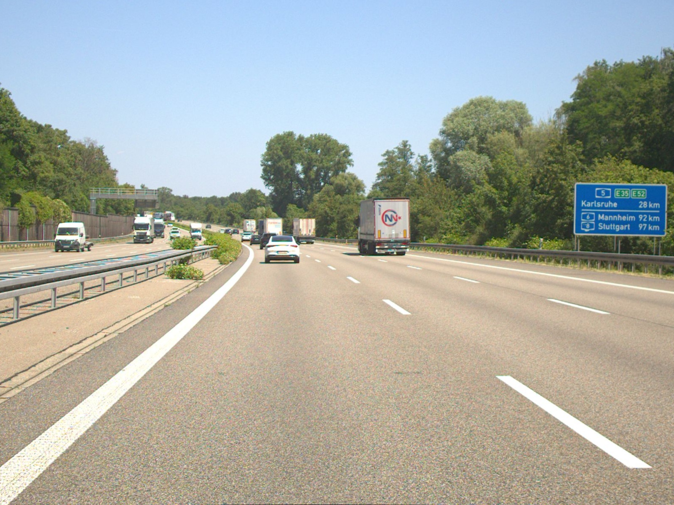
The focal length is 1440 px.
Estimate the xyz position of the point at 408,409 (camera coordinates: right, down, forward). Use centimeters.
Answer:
(62, 135, 1249)

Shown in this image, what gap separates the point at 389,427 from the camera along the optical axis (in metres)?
11.3

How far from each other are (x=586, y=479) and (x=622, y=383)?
18.9 feet

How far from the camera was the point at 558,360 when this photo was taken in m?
17.3

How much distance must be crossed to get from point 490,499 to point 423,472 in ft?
3.01

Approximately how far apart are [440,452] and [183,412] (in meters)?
3.03

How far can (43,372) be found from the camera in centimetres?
1583

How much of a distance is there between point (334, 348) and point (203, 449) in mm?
8885

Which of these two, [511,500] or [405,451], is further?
[405,451]

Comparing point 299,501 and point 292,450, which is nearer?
point 299,501

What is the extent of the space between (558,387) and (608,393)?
601mm

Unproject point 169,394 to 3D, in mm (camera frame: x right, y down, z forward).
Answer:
(-1579, 1327, 13559)

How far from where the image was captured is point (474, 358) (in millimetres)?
17523

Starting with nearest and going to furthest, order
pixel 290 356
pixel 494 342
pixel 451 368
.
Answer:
pixel 451 368 < pixel 290 356 < pixel 494 342

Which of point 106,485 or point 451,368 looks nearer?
point 106,485

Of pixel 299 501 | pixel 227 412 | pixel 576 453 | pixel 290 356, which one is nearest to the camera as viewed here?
pixel 299 501

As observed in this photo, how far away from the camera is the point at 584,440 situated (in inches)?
416

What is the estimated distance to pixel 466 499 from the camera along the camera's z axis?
828 centimetres

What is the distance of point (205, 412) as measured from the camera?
12288 millimetres

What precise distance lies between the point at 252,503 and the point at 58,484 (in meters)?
1.28

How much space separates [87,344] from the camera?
19418 millimetres

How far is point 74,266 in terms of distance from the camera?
31.5 metres

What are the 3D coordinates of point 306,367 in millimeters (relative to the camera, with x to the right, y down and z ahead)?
(-345, 1292, 16355)
